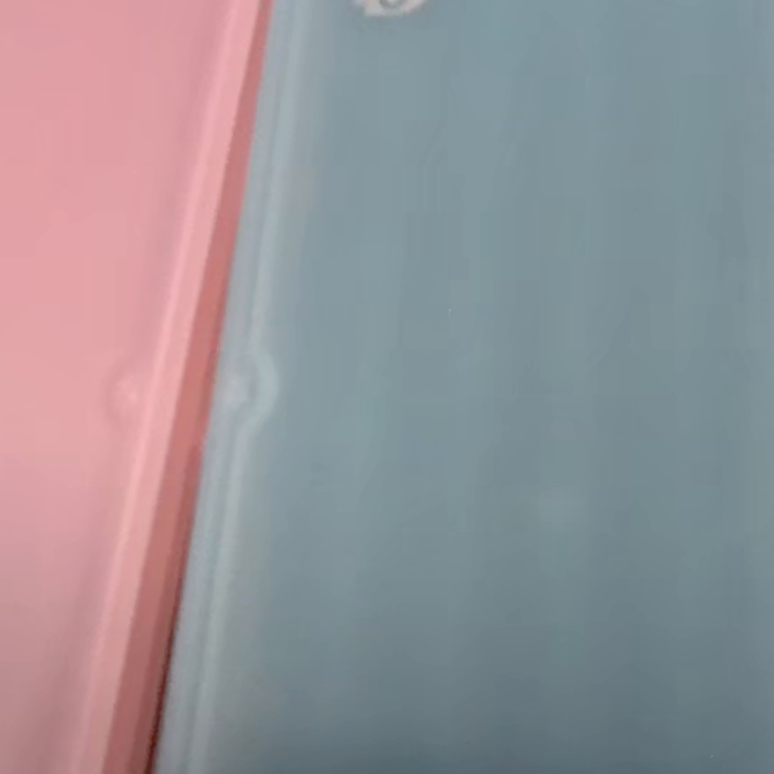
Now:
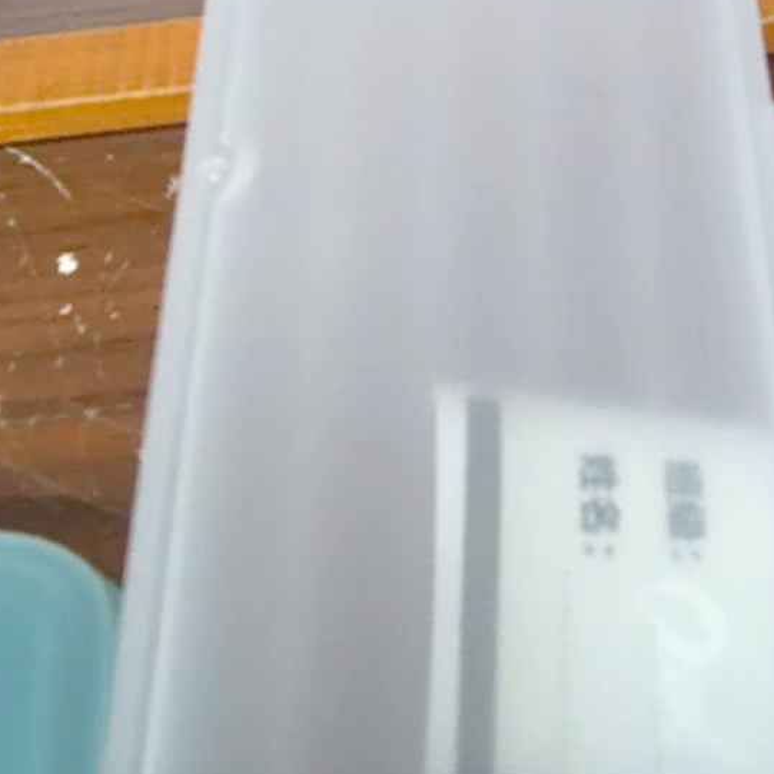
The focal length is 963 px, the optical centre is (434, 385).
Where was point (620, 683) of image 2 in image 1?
moved
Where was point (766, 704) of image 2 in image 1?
moved
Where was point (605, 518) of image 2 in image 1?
moved
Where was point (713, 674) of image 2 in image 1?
moved
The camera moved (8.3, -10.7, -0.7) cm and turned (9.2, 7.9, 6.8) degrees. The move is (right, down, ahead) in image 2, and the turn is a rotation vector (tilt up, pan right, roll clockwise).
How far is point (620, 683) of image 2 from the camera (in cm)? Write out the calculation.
Same point in image 1: it moved, so can't triangulate
Depth by eye ≈ 9.1 cm
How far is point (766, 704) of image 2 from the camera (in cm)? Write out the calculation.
Same point in image 1: it moved, so can't triangulate
Depth by eye ≈ 9.0 cm
